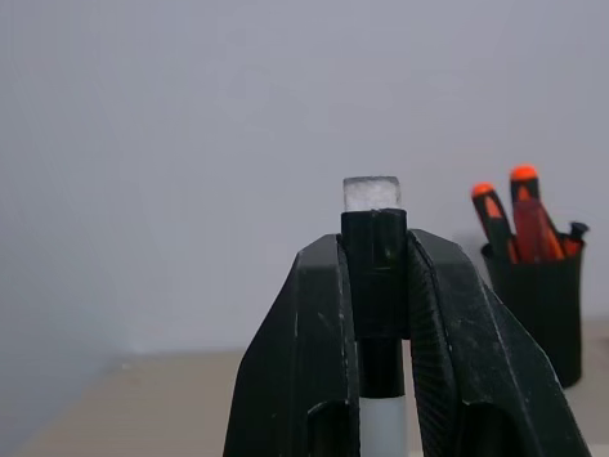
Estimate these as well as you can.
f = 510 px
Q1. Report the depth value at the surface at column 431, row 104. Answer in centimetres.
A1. Approximately 48.8 centimetres.

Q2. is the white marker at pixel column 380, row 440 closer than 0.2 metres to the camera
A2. Yes.

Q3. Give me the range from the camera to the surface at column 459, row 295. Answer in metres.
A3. Approximately 0.073 metres.

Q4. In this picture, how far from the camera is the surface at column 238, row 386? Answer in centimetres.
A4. Approximately 6.6 centimetres.

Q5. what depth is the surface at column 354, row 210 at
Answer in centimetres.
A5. Approximately 9.7 centimetres.

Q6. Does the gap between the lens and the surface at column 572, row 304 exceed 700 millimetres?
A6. No.

